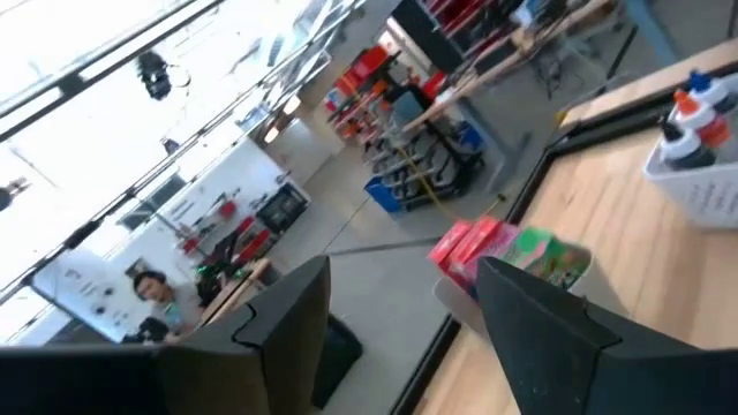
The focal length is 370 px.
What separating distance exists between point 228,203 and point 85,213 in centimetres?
140.7

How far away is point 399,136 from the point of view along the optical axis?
3.255 metres

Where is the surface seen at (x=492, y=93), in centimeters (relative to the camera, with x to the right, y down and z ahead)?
(147.5, -142.7, 453.7)

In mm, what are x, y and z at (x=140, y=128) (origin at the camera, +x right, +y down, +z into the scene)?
(-2609, -929, 4168)

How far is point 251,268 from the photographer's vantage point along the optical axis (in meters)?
2.753

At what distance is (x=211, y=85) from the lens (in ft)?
15.225

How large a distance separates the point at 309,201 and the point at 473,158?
2337mm

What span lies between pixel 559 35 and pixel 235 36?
419.8 cm

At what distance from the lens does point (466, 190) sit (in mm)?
3347

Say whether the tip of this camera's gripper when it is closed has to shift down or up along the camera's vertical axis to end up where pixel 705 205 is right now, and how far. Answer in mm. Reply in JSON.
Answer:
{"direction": "up", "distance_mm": 24}

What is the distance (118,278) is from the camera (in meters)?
3.638

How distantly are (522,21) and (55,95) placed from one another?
9.081ft

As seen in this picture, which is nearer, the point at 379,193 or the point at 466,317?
the point at 466,317

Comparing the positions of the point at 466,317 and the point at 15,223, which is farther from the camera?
the point at 15,223

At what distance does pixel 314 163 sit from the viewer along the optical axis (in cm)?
507.0

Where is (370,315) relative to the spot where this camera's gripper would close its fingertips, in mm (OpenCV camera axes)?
(-19, 783, 2763)

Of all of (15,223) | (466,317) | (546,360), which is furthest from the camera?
(15,223)

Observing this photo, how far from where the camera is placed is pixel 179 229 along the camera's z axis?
4.038m

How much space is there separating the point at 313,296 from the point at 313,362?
0.016m

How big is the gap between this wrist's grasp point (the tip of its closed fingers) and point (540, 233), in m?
0.300

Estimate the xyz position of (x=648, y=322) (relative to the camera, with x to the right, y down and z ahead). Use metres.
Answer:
(0.267, 0.107, 0.356)

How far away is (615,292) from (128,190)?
464.7 centimetres

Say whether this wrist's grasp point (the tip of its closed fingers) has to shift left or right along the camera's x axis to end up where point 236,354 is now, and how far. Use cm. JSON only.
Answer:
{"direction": "left", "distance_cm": 3.0}

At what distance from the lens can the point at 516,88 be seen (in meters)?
4.205

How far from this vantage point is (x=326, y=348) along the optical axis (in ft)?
8.023

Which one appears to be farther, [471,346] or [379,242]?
[379,242]

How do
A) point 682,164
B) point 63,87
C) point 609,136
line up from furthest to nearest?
1. point 63,87
2. point 609,136
3. point 682,164
